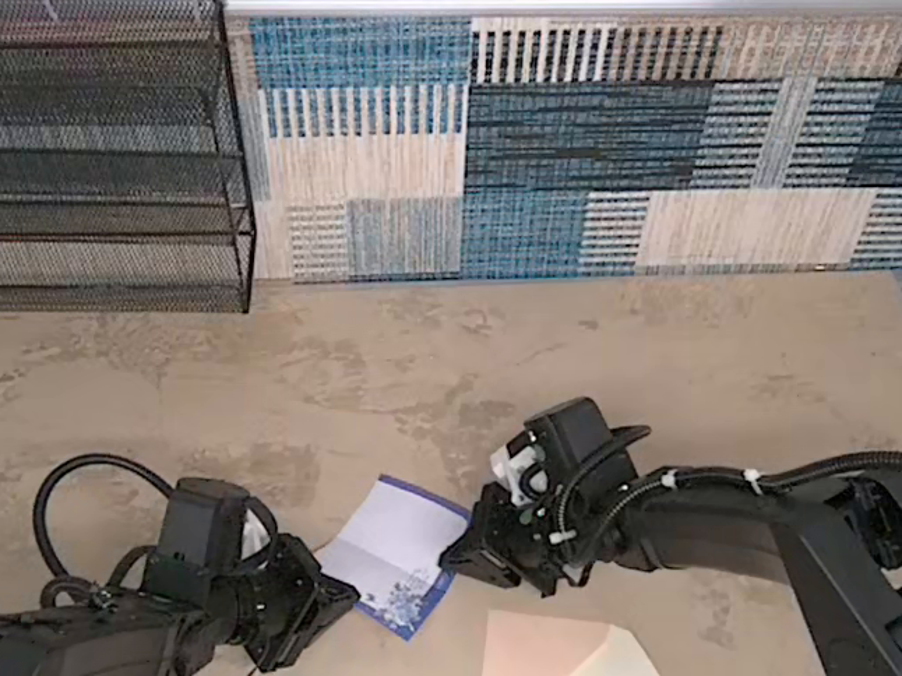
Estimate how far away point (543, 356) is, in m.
1.159
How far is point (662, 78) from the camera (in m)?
1.066
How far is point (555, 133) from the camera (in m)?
1.113
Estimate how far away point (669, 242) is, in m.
1.233
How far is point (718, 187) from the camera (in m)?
1.174
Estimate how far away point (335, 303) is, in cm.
121.9
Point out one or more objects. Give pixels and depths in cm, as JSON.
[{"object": "black wire shelf rack", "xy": [41, 150], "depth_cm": 111.6}]
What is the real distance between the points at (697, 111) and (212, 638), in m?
0.730
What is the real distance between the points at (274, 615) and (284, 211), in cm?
51.3
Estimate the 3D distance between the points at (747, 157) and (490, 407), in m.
0.389
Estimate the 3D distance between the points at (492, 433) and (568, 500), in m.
0.278
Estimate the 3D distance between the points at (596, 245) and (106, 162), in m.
0.557
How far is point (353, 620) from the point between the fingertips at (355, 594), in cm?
2.4
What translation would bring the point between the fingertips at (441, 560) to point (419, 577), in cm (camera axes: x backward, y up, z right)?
0.6, -1.5, -2.1
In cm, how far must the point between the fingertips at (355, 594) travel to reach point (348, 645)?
4.9
